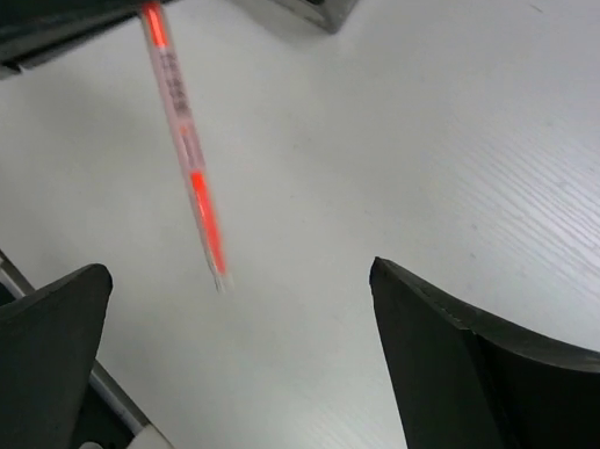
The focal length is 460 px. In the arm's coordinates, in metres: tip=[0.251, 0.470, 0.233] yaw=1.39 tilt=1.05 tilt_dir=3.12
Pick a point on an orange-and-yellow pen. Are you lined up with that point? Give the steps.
Orange-and-yellow pen: at (164, 58)
Going straight down, the gripper lands at: (324, 279)
Offset right in the picture ≈ -0.029 m
Offset up in the picture ≈ 0.078 m
Picture right, in the arm's axes = (cos(yaw), sin(yaw)) = (cos(1.39), sin(1.39)) = (0.180, 0.984)
Picture up, in the arm's axes = (-sin(yaw), cos(yaw)) = (-0.984, 0.180)
Move = offset right × picture right + offset up × picture up = -0.029 × (0.180, 0.984) + 0.078 × (-0.984, 0.180) = (-0.082, -0.014) m
Target = tip + move = (0.251, 0.470) + (-0.082, -0.014) = (0.169, 0.456) m
Distance to move = √((-0.082)² + (-0.014)²) = 0.083 m
Lined up (within 0.02 m)? 0.083 ≥ 0.02, so no
